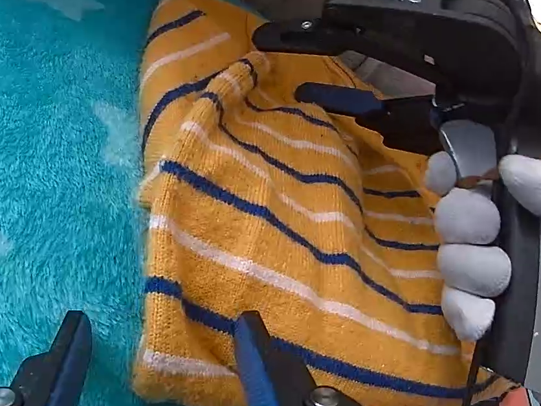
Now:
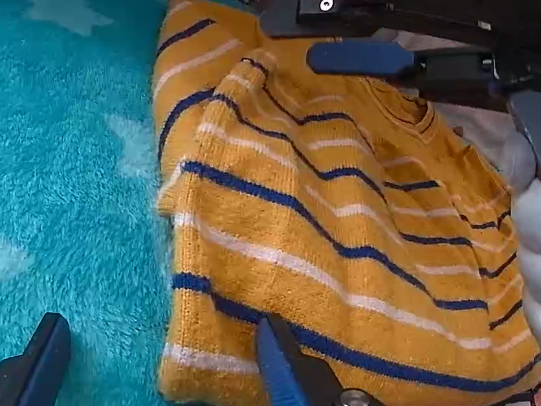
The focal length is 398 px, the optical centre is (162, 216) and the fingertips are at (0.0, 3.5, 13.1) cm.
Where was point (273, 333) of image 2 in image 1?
[252, 335]
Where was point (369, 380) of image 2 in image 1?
[340, 384]
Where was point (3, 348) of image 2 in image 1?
out of view
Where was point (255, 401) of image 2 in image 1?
[224, 403]
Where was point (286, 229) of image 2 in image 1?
[257, 239]
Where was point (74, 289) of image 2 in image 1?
[53, 276]
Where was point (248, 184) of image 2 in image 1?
[223, 192]
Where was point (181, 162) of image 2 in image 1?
[161, 161]
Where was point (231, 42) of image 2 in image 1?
[221, 35]
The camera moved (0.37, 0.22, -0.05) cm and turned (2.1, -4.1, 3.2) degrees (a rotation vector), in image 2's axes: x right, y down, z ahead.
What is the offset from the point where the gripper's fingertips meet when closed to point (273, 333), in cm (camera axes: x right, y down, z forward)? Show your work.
Match in image 1: (252, 335)
Lens distortion: too large to triangulate
Depth by eye: about 10.3 cm
Right of the camera: about 3.1 cm
Down from the camera: about 3.2 cm
From the fingertips = (right, down, depth) - fingertips = (3.1, 3.2, 10.3) - (0.0, 3.5, 13.1) = (3.1, -0.3, -2.8) cm
Is that point where the fingertips would close? maybe
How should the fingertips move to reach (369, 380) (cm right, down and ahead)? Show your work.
Match in image 1: (340, 384)
Lens distortion: too large to triangulate
Depth by eye: about 11.1 cm
Right of the camera: about 6.9 cm
Down from the camera: about 5.4 cm
From the fingertips = (right, down, depth) - fingertips = (6.9, 5.4, 11.1) - (0.0, 3.5, 13.1) = (6.9, 1.9, -2.0) cm
Is that point where the fingertips would close? no
